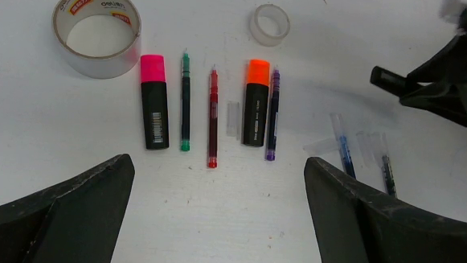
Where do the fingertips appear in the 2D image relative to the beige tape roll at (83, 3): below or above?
Below.

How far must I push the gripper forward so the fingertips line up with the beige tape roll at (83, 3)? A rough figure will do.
~0.23 metres.

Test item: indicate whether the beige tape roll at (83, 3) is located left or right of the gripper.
Left.

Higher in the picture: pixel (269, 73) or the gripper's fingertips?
Pixel (269, 73).

